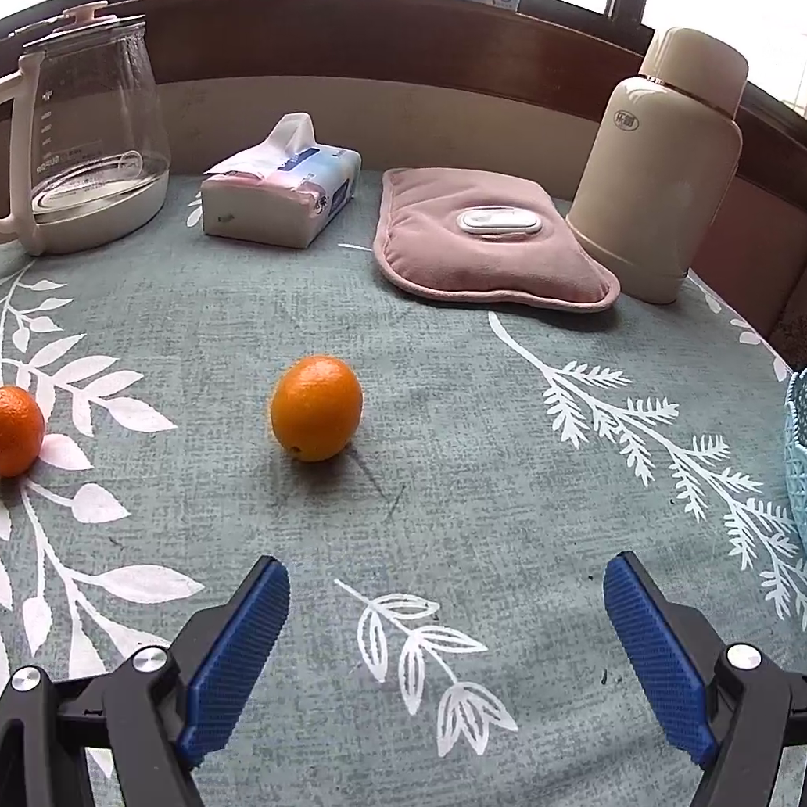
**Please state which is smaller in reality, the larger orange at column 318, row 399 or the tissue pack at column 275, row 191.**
The larger orange.

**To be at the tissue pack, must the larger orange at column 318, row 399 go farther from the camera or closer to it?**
Farther.

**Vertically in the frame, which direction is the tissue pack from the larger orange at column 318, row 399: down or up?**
Up.

